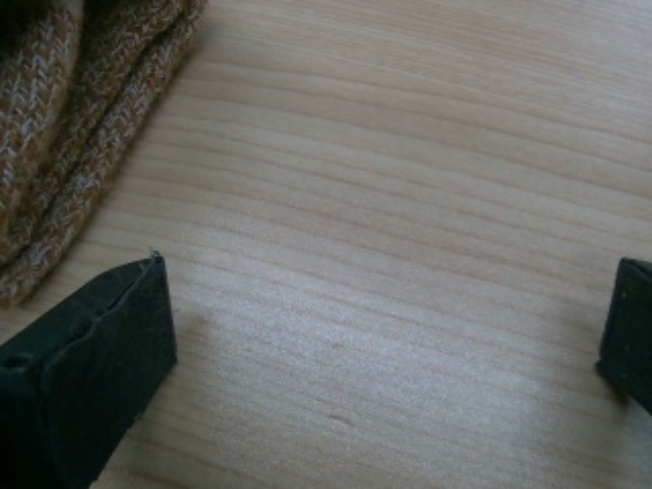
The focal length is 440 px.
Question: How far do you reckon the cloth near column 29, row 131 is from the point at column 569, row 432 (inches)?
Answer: 4.9

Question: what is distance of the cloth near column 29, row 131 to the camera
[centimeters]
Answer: 9.0

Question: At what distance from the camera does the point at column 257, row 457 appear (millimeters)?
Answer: 87

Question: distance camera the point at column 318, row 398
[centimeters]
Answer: 9.1

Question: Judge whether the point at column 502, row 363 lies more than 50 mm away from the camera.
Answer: Yes

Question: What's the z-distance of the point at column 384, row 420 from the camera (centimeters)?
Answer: 8.9

